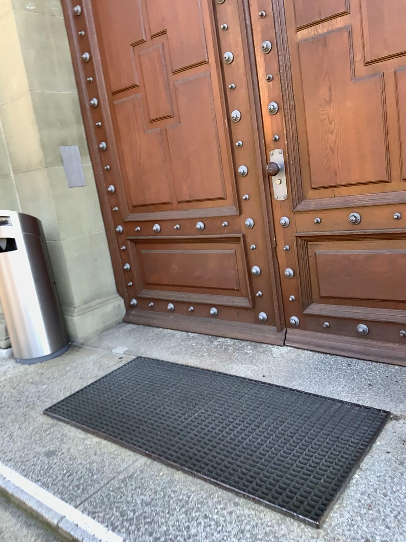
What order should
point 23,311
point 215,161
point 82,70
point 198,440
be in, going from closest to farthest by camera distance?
1. point 198,440
2. point 215,161
3. point 23,311
4. point 82,70

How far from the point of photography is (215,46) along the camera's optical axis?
2.52 meters

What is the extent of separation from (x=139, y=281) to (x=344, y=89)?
197 cm

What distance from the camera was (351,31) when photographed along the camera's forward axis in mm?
2061

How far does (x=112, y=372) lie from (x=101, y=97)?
189 cm

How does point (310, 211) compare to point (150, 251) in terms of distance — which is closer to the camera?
point (310, 211)

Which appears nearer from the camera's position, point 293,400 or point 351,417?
point 351,417

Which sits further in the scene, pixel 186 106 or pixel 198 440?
pixel 186 106

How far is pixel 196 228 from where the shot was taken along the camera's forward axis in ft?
9.73

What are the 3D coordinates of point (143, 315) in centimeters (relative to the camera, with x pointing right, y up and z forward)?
(-44, -38, 344)

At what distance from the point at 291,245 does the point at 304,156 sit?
1.60 feet

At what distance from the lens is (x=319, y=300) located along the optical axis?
2533mm

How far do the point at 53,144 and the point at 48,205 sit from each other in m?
0.43

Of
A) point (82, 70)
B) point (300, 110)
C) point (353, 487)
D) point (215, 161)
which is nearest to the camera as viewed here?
point (353, 487)

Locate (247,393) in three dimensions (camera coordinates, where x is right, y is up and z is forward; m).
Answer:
(0.22, -0.62, 2.20)

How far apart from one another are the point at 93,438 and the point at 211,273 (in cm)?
130

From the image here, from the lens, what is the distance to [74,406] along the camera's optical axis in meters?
2.34

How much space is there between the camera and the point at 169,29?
2.69 m

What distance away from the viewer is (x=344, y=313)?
2.44m

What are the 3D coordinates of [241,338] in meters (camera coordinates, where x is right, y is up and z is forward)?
(0.24, -0.46, 2.82)

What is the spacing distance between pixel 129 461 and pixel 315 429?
2.53ft

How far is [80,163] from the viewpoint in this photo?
334cm

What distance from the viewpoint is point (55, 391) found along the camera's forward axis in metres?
2.60
